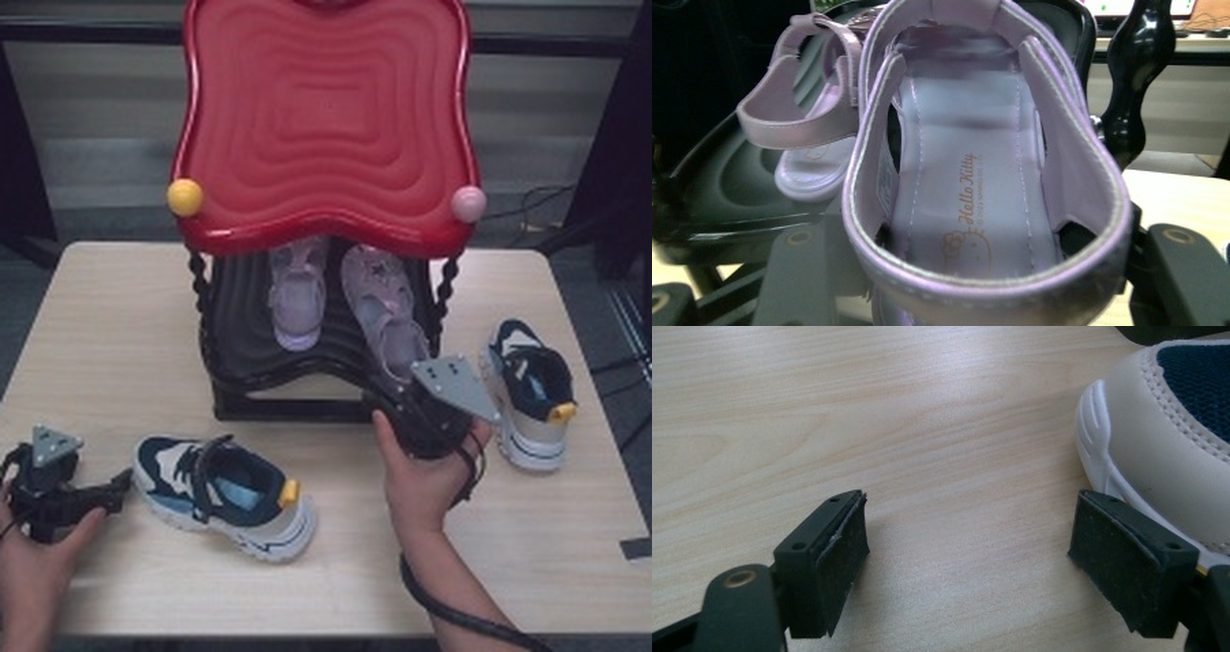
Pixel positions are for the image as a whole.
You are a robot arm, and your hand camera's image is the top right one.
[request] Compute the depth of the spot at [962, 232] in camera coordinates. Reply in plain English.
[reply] The spot at [962, 232] sits about 87 millimeters away.
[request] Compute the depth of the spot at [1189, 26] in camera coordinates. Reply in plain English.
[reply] The spot at [1189, 26] sits about 1239 millimeters away.
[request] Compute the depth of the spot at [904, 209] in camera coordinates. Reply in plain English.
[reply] The spot at [904, 209] sits about 93 millimeters away.
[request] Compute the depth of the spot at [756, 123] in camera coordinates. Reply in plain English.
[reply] The spot at [756, 123] sits about 139 millimeters away.
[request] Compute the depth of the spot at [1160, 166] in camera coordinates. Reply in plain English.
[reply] The spot at [1160, 166] sits about 1305 millimeters away.
